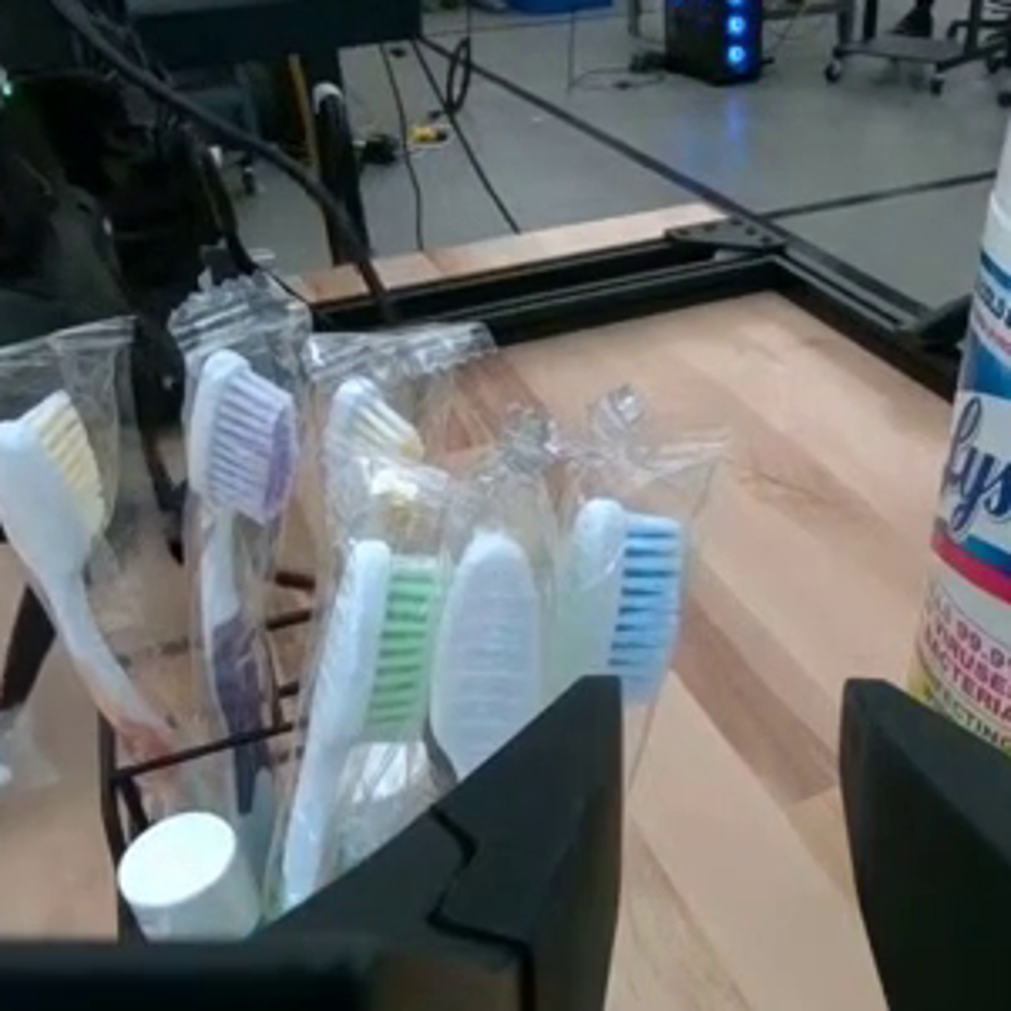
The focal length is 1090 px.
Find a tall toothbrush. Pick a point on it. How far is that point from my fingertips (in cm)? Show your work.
Where the fingertips would meet: pixel (731, 720), depth ≈ 10.9 cm
Tall toothbrush: pixel (377, 636), depth ≈ 15.1 cm
Ahead = object depth - fingertip depth = 15.1 - 10.9 = 4.2 cm
Right of the fingertips ≈ -4.5 cm
Down from the fingertips ≈ -0.4 cm
Straight-line distance = sqrt(ahead^2 + right^2 + down^2) = sqrt(4.2^2 + (-4.5)^2 + (-0.4)^2) = 6.2 cm
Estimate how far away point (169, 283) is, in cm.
53.3
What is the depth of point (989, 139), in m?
4.151
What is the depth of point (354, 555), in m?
0.152
